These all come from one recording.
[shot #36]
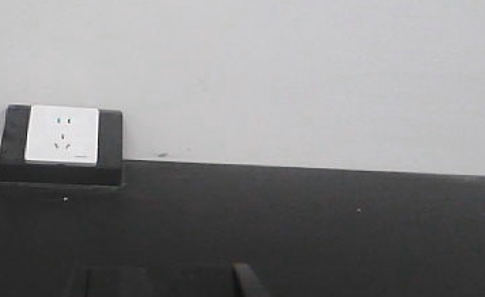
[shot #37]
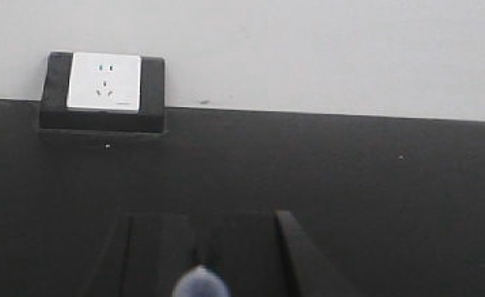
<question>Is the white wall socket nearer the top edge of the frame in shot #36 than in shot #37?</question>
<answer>no</answer>
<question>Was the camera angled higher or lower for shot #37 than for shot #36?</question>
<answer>lower</answer>
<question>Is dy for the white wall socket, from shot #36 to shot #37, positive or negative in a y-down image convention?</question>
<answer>negative</answer>
